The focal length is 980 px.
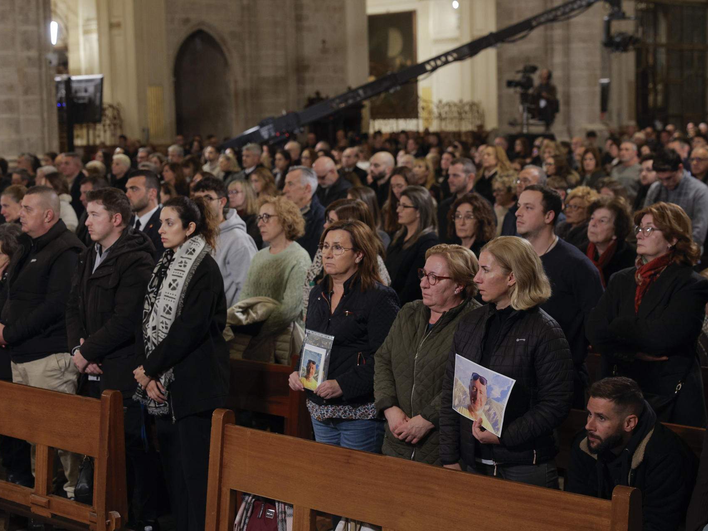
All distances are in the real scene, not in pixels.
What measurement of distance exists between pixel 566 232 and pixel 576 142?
25.9 ft

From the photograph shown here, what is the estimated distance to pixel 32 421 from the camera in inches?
170

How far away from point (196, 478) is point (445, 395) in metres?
1.46

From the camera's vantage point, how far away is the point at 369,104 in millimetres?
28581

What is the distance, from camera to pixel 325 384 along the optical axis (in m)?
4.29

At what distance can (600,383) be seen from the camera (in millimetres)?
3761

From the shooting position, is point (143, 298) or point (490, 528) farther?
point (143, 298)

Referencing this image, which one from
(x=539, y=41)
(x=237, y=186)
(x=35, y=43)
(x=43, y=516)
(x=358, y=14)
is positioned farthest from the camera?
(x=358, y=14)

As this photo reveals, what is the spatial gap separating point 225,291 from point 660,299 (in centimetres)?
245

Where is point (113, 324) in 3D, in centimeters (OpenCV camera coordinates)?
(-119, 29, 485)

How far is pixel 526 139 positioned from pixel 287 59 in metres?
8.85

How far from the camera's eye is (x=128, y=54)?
21055mm

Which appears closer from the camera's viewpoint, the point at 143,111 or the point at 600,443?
the point at 600,443

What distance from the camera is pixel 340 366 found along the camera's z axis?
14.4ft

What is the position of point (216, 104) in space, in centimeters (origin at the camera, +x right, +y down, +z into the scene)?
(-310, -363, 2213)

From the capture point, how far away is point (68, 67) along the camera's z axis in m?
24.8

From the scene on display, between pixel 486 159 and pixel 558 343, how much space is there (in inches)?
248

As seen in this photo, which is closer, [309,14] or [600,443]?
[600,443]

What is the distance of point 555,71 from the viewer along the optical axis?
64.5ft

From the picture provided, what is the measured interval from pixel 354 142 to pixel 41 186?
39.1 feet

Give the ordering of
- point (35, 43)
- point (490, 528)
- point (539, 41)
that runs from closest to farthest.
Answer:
point (490, 528) → point (35, 43) → point (539, 41)

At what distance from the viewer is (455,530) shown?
3160 millimetres

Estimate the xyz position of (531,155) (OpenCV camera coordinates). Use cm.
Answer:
(257, -159, 1424)
